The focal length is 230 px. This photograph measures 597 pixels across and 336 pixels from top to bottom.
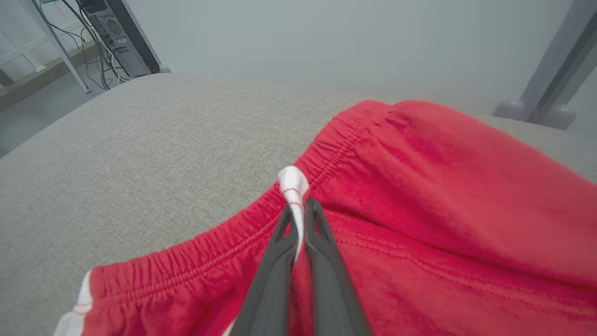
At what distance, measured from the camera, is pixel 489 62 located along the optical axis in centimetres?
36.9

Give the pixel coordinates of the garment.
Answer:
(419, 187)

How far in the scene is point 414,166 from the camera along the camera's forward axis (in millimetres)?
117

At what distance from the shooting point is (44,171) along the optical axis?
24.7cm

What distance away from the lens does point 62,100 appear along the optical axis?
112.5cm

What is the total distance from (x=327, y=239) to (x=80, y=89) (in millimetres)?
1687

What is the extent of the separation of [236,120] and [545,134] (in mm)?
271

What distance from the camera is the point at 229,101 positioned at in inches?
10.75

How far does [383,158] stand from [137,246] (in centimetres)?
16.3

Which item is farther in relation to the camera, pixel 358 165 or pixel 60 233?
pixel 60 233

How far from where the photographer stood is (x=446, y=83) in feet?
1.385

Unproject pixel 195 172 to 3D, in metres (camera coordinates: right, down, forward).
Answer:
(-0.086, -0.011, 0.192)

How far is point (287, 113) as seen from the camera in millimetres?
234

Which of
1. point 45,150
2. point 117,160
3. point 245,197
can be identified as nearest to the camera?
point 245,197

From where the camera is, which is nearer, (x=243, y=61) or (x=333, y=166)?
(x=333, y=166)

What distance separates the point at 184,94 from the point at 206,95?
0.038m

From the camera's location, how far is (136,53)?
1.042 m

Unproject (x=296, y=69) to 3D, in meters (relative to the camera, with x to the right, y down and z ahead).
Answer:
(-0.005, -0.282, 0.550)
